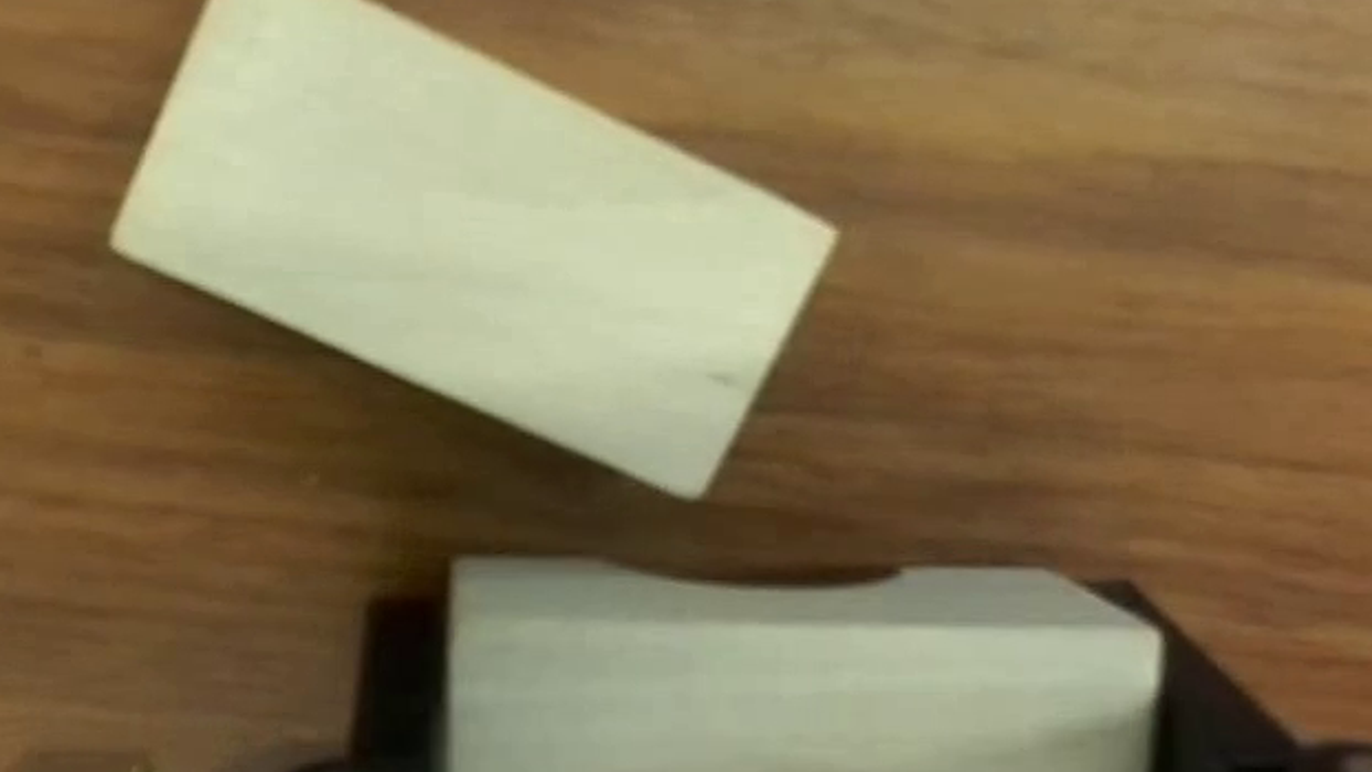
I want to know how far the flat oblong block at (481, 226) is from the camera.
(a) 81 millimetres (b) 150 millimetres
(b)

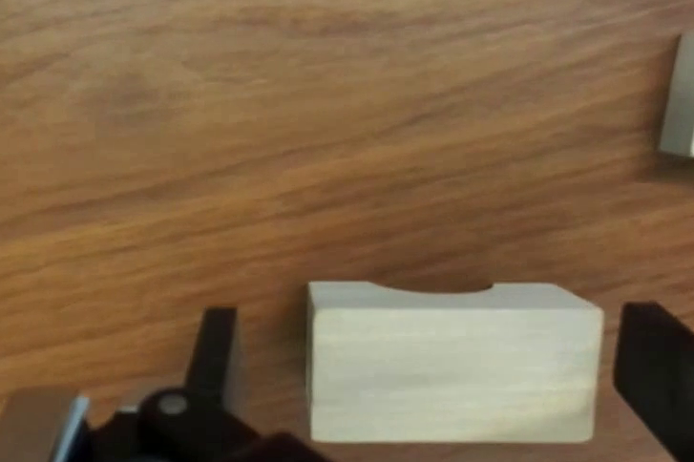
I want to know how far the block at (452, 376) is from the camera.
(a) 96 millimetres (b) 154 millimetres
(b)

